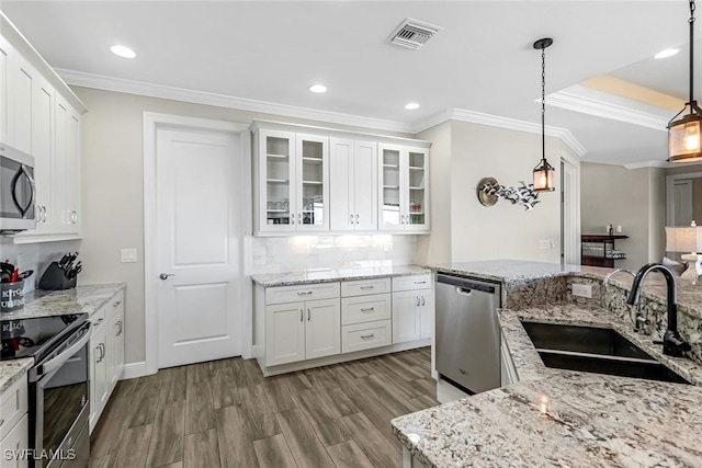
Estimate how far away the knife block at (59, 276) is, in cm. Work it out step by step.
Edge pixels: (38, 282), (76, 281)
Real size ≈ 29.1 cm
Apparent size = √((76 - 38)² + (282 - 281)²) = 38 px
Focal length ≈ 350 px
Distance = focal length × real size / apparent size = 350 × 29.1 / 38 = 268.0 cm
